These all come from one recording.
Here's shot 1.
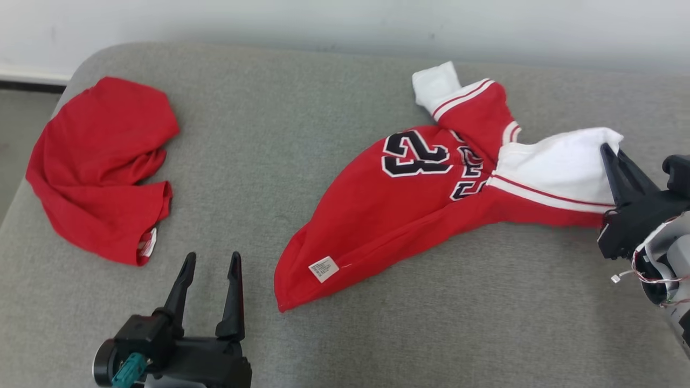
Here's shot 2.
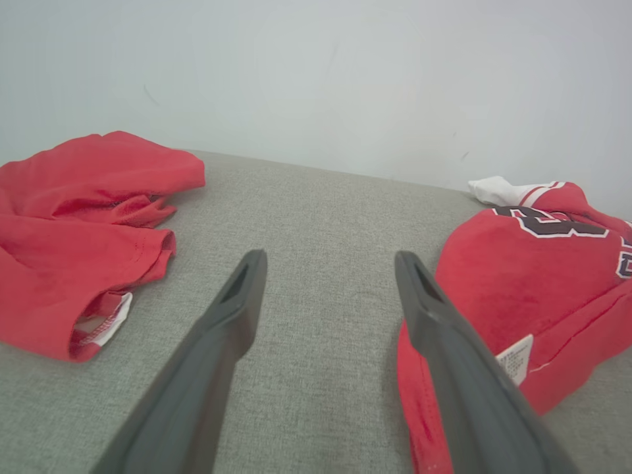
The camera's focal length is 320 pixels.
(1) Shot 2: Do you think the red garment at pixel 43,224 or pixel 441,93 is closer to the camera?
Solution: the red garment at pixel 43,224
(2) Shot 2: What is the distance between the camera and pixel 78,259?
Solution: 20.6 cm
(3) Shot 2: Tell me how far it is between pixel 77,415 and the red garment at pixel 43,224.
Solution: 13.1 cm
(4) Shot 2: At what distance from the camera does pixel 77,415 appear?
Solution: 15.5 cm
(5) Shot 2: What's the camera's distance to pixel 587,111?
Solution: 52.3 cm
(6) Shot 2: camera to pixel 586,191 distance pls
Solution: 60.1 cm
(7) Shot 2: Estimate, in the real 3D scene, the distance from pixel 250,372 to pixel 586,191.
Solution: 71.8 cm
